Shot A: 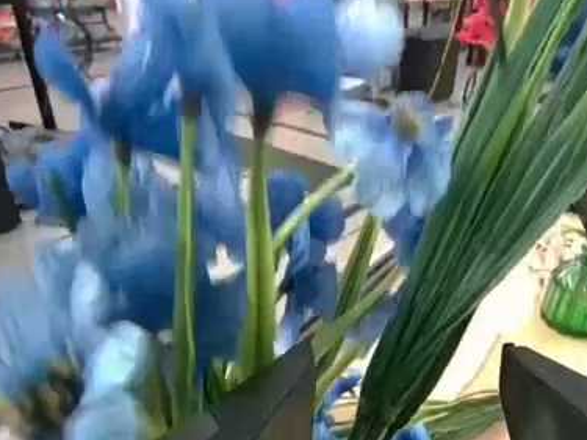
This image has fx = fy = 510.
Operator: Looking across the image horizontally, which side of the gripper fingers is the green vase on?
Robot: right
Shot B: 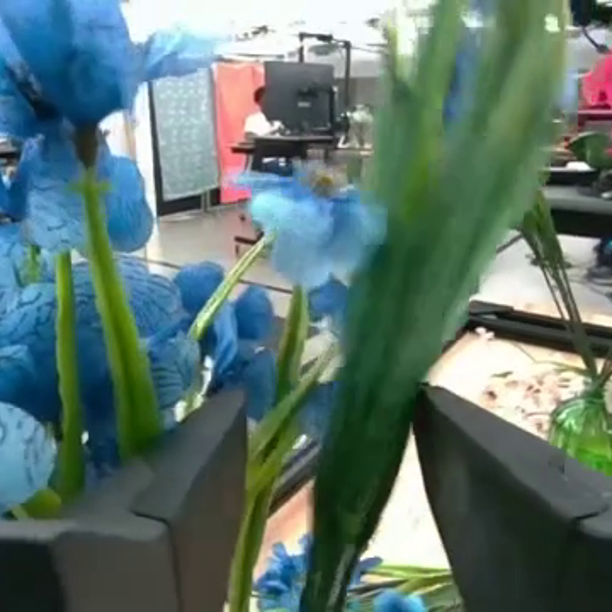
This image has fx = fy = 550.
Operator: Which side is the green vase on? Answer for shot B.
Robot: right
